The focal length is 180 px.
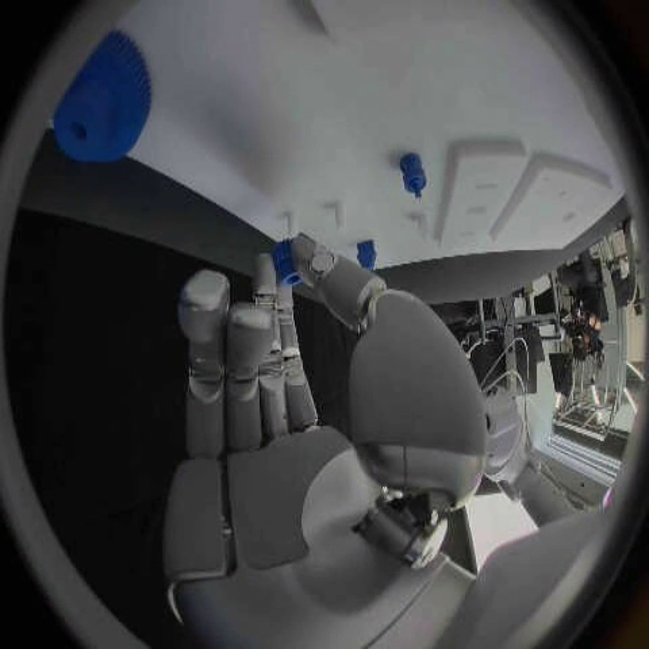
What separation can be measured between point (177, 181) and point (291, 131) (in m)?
0.088

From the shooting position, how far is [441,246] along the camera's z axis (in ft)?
0.600

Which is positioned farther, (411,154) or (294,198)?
(294,198)

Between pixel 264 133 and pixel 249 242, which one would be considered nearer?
pixel 264 133

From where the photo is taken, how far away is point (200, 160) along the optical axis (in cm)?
7.8

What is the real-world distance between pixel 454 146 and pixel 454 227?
89mm

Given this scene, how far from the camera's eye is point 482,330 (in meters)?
0.894

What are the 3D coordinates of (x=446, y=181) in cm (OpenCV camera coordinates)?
(8.9, -7.9, 9.4)

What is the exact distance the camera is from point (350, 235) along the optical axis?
6.99 inches

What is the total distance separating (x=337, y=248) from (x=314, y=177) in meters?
0.101

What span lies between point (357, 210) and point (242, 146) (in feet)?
0.315

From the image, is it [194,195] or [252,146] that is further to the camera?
[194,195]

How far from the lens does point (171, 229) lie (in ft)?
0.455

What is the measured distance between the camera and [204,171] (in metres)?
0.087

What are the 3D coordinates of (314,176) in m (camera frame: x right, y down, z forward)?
(-0.003, -0.076, 0.104)

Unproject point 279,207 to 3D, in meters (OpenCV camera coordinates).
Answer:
(-0.031, -0.074, 0.132)

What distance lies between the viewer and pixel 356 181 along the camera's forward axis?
10.8 cm

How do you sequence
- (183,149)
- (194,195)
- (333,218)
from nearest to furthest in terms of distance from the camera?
(183,149) → (194,195) → (333,218)

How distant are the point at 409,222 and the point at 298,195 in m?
0.103

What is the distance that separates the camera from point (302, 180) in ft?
0.351

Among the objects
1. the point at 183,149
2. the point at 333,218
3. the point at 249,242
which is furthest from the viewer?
the point at 249,242

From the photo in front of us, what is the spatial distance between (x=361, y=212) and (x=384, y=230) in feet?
0.122

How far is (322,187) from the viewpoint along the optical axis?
4.47 inches
